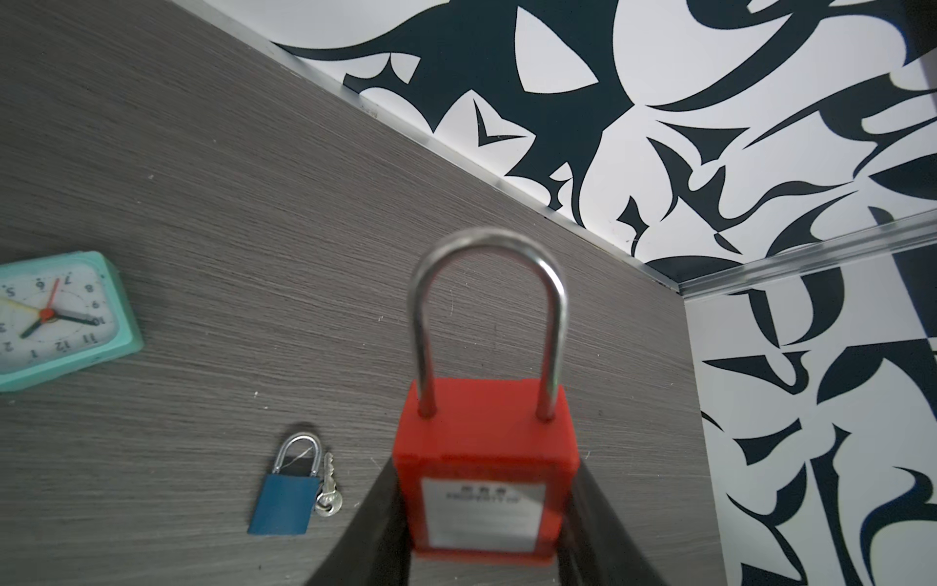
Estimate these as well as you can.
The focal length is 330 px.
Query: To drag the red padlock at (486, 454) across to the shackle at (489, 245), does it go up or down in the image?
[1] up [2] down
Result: 1
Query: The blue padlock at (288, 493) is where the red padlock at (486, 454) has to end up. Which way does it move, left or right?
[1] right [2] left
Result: 2
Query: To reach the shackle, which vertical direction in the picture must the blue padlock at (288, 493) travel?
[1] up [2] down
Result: 1
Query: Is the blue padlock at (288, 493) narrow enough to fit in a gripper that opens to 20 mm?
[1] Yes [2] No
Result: 2
